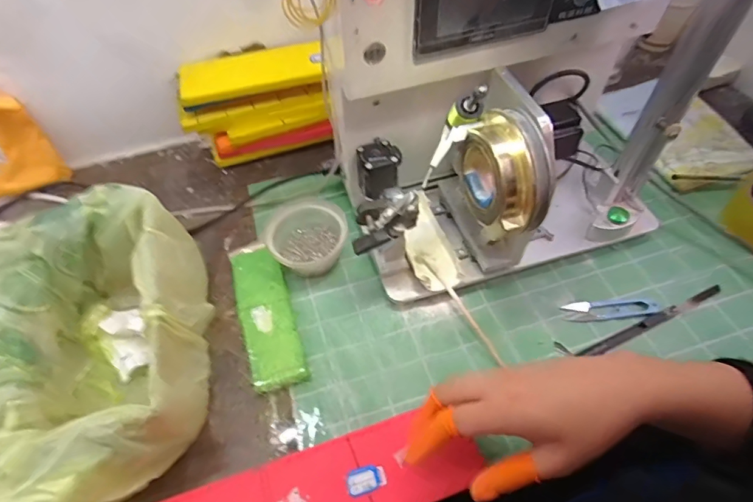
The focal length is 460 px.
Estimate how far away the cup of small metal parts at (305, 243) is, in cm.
56.7
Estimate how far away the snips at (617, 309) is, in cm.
51.8
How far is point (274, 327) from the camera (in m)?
0.523
